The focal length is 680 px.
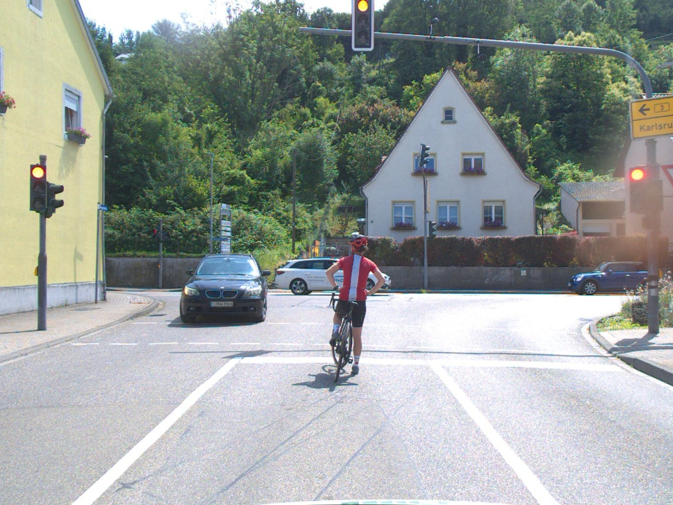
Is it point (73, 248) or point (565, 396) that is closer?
point (565, 396)

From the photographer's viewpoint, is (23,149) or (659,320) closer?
(659,320)

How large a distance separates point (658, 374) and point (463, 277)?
2453 cm

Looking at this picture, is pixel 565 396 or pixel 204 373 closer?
pixel 565 396

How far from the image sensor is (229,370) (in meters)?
8.77

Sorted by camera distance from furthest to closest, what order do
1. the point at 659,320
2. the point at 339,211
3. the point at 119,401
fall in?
the point at 339,211 > the point at 659,320 > the point at 119,401

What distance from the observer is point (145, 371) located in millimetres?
8893

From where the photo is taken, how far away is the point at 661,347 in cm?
1058

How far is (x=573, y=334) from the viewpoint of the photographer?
13.1 metres

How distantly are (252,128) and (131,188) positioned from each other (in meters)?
26.6

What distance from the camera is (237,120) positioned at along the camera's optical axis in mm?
69773

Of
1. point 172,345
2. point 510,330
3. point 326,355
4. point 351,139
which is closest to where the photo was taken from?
point 326,355

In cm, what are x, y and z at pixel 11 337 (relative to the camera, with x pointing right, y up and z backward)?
(-588, -146, -1250)

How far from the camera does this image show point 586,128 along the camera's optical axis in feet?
237

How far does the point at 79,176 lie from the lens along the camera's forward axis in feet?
64.1

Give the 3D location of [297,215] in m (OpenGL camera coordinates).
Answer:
(-3.05, 2.75, -52.77)

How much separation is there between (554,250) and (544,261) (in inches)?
28.3

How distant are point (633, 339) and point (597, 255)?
22127 millimetres

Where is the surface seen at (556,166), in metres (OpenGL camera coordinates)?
(21.62, 8.10, -65.96)

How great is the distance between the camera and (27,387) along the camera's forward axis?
798 centimetres

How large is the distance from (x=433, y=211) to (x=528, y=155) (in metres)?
34.0

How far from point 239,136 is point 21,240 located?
180 ft

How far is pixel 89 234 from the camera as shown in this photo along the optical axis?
2020 cm
